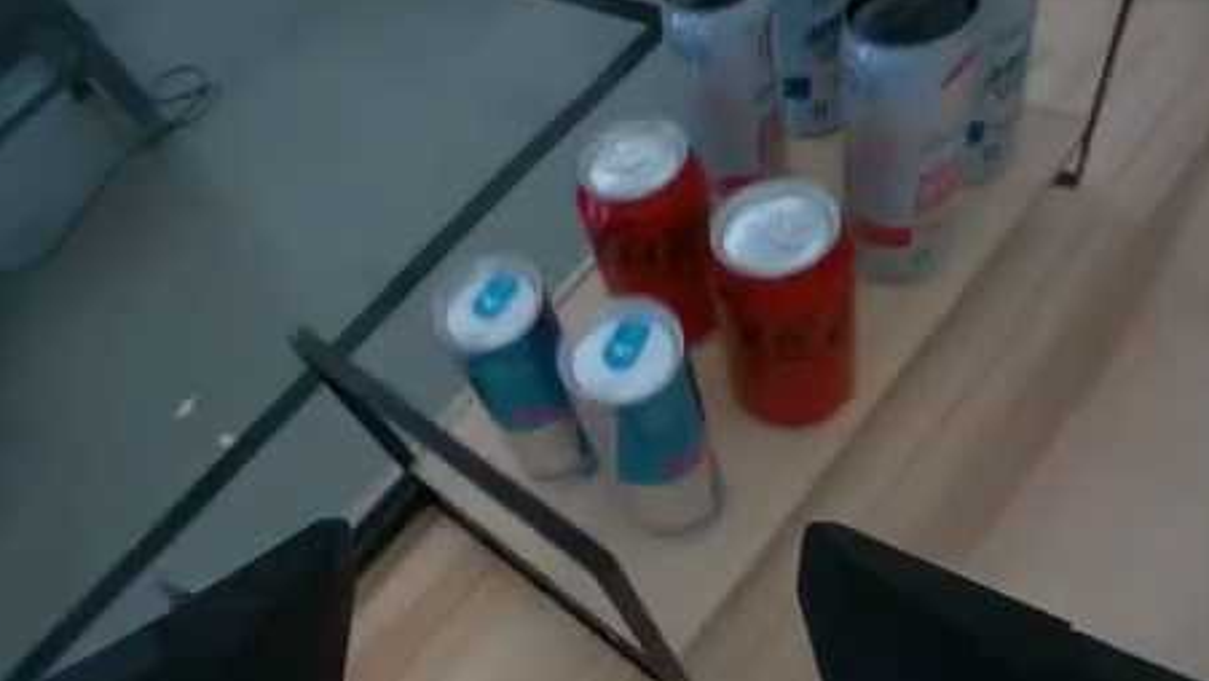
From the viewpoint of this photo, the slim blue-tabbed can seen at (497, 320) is 39 cm away.
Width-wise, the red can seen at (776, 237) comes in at 6 cm.
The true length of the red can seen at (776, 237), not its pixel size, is 12 cm.
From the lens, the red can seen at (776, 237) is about 38 cm away.
